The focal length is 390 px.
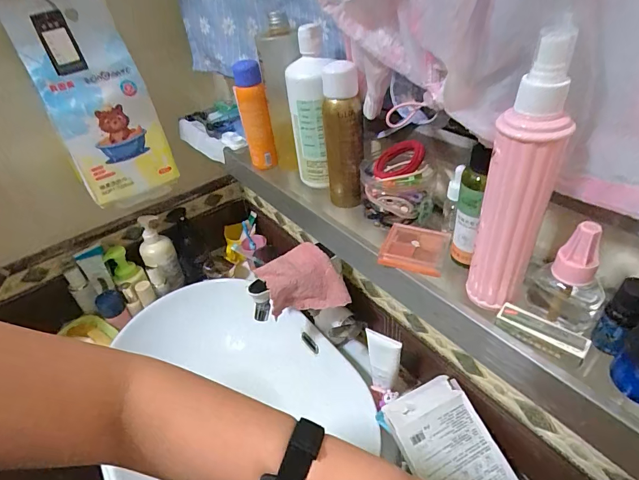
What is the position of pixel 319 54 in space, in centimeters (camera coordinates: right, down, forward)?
(0.0, -22.0, 46.0)

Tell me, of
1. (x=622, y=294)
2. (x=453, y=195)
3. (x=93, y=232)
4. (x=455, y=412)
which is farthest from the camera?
(x=93, y=232)

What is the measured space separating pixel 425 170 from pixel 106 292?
740mm

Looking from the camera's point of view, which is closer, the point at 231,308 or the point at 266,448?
the point at 266,448

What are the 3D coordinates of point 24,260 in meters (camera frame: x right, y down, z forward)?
(-0.581, 0.039, 0.765)

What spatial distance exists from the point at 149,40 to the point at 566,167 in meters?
0.826

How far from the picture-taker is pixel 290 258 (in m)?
0.644

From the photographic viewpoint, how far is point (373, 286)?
0.676 meters

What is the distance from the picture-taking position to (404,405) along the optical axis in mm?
574

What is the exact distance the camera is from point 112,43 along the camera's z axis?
628 millimetres

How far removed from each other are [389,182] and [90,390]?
31.6 centimetres

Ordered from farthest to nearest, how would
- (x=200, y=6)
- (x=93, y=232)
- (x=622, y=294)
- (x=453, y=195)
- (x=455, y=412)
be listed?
(x=93, y=232) → (x=200, y=6) → (x=455, y=412) → (x=453, y=195) → (x=622, y=294)

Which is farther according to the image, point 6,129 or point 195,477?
point 6,129

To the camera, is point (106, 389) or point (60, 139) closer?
point (106, 389)

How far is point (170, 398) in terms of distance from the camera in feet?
0.980

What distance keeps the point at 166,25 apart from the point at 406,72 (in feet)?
1.991

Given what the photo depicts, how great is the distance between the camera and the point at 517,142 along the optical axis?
24.3 centimetres

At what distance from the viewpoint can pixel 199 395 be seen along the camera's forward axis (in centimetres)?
31.0

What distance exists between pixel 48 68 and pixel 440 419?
793mm

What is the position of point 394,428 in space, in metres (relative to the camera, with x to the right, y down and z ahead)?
(0.107, 0.270, 0.558)

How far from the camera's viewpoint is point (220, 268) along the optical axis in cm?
96.3

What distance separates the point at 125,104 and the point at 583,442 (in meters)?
0.818

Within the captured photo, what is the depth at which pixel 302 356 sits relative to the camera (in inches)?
30.94
